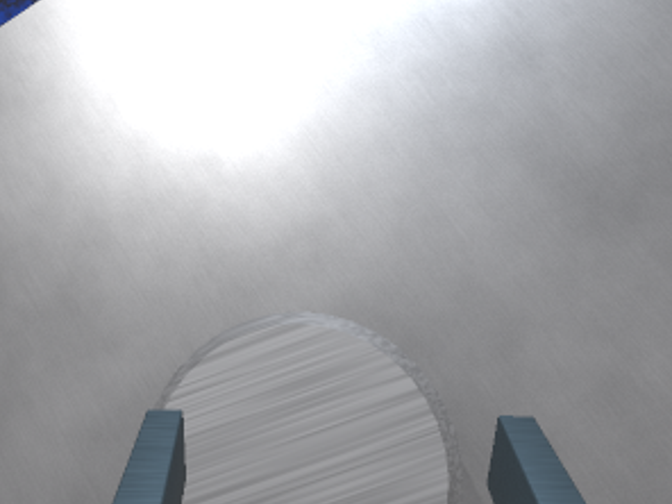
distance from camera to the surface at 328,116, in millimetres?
246
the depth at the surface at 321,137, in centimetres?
24
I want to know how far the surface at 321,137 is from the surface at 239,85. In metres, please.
0.04
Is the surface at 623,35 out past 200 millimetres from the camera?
Yes.
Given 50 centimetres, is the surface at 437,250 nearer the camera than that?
Yes.
